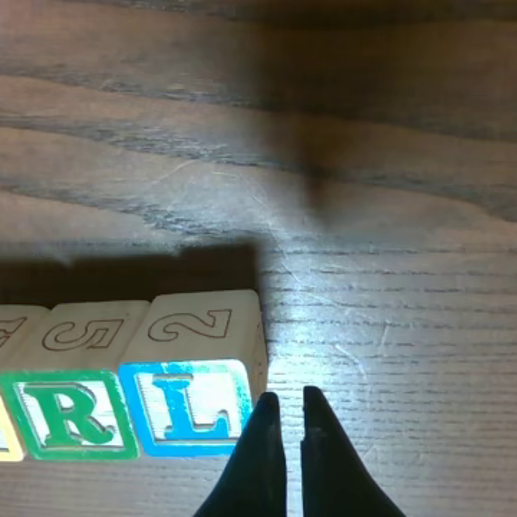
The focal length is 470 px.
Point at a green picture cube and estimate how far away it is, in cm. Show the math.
Pixel: (66, 404)
Edge pixels: (13, 415), (127, 415)
Size in the image = 127 - 13 = 114 px
Actual size ≈ 2.9 cm
Distance = focal length · actual size / size in the image = 470 · 2.9 / 114 = 12.0 cm
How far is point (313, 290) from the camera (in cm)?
12.8
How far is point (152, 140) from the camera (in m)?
0.113
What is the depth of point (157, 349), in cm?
10.8
